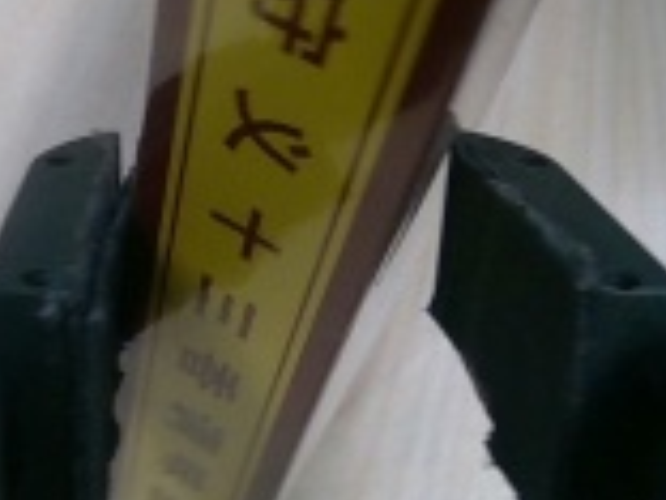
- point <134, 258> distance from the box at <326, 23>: 37 millimetres
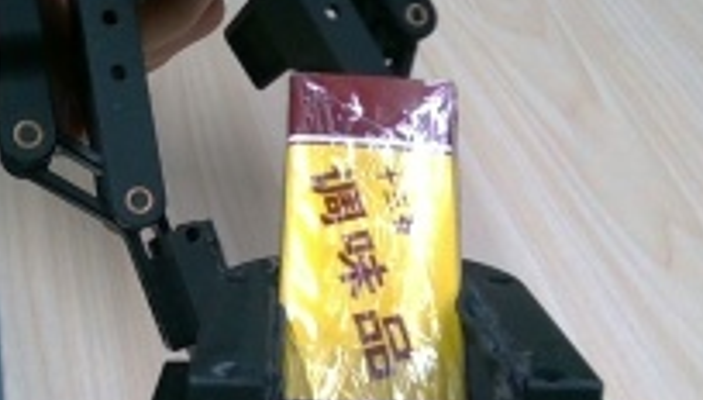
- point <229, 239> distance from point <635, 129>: 183 millimetres
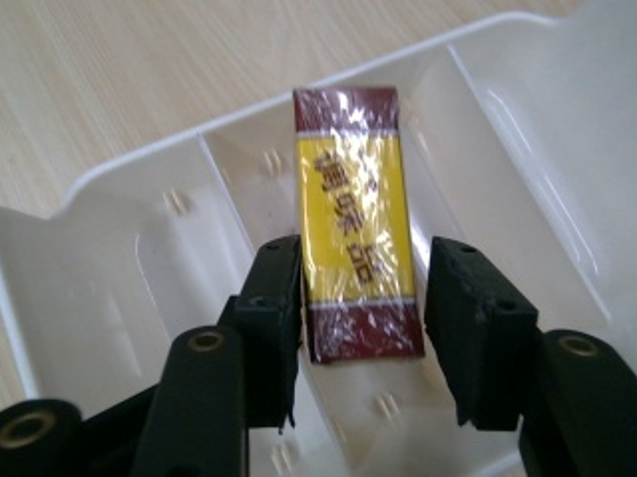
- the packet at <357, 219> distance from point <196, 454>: 57 millimetres
